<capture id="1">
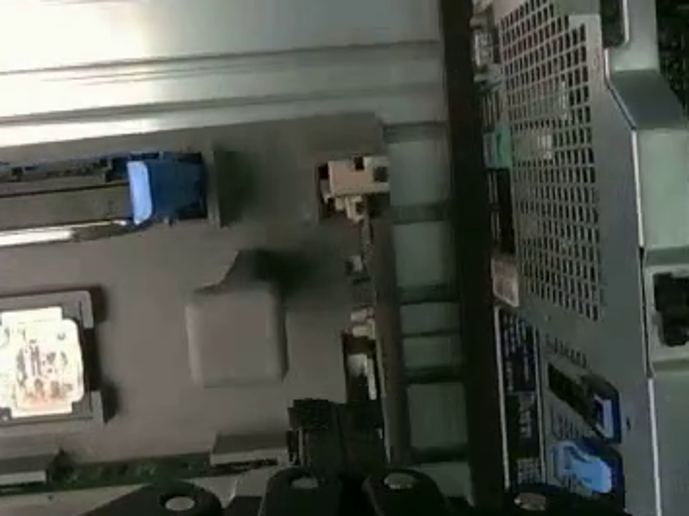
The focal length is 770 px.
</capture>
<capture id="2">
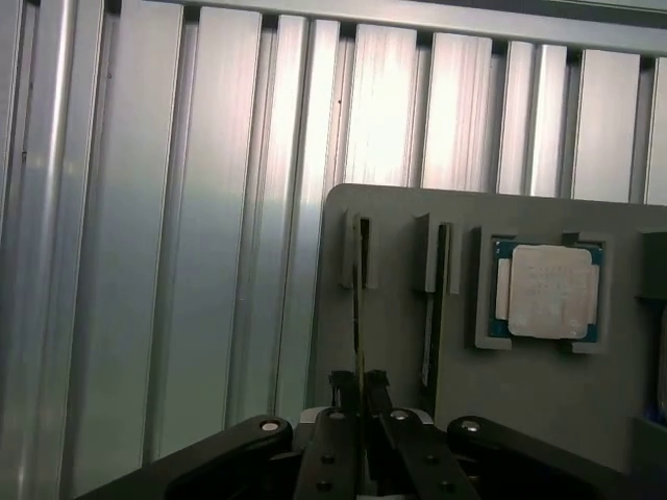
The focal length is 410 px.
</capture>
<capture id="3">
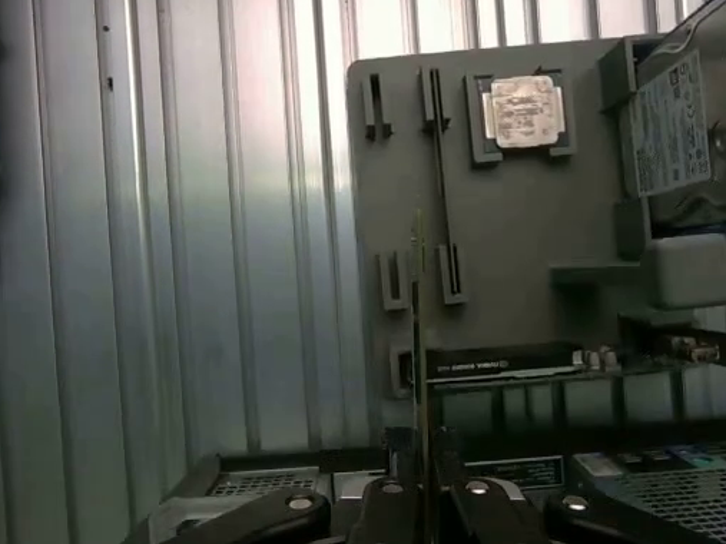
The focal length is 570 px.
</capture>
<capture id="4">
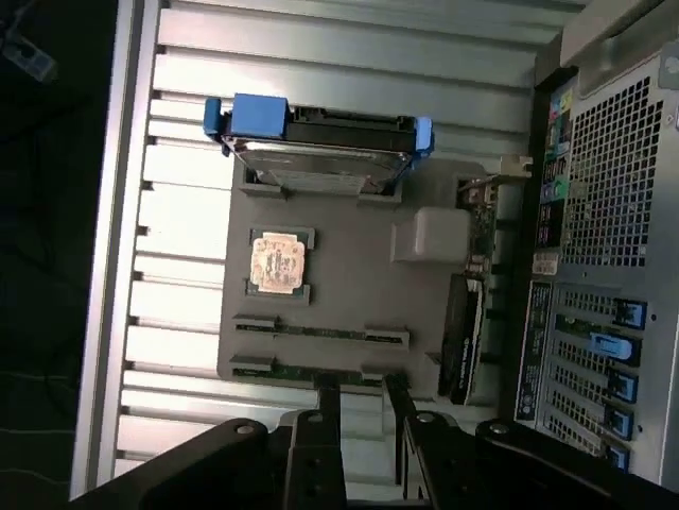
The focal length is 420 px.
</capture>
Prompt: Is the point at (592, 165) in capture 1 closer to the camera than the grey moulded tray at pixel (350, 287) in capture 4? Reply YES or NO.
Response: YES.

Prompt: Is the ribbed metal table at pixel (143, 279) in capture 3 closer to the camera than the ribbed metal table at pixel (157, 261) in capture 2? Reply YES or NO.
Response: NO.

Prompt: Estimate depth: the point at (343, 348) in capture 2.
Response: About 0.201 m.

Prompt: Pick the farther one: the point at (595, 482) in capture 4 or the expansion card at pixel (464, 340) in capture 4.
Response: The expansion card at pixel (464, 340) in capture 4.

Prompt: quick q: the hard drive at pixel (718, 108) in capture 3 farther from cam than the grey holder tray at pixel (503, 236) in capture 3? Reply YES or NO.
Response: NO.

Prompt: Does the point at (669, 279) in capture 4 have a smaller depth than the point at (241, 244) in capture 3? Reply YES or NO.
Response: YES.

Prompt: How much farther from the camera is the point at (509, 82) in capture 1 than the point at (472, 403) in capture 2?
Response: 0.108 m.

